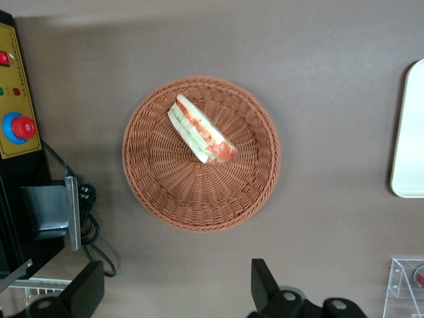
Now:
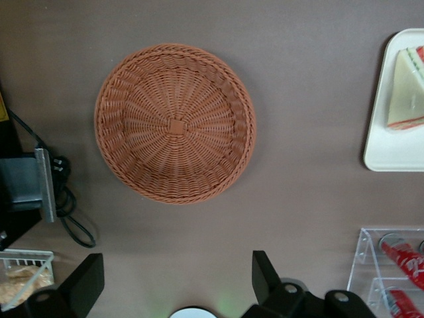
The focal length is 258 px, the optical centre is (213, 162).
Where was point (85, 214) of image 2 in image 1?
[108, 242]
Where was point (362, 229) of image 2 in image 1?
[394, 259]
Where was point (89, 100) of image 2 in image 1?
[117, 130]
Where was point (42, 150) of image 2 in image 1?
[71, 178]
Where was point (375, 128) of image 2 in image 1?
[401, 153]
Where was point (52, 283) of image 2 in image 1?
hidden
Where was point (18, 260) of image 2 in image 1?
[38, 289]
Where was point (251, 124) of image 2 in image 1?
[276, 152]
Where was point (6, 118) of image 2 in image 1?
[40, 147]
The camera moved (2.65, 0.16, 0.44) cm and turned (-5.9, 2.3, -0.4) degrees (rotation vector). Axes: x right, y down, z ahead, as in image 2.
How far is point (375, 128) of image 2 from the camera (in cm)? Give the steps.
Match in image 1: (401, 153)
Lens distortion: small
With the camera's turn undone = (401, 153) rotated by (5.9, -2.3, 0.4) degrees = (387, 128)
Parallax in x = 387 - 375 = 12 px
Pixels from centre = 387 - 213 = 174 px
Depth = (focal length · move right - pixels from centre · move ahead) / parallax = (258 · 2.65 - 174 · 0.44) / 12 = (683.7 - 76.56) / 12 = 607.14 / 12 = 50.6 cm
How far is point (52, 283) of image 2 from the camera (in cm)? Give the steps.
Match in image 1: hidden, so can't triangulate
Depth ≈ 64.6 cm
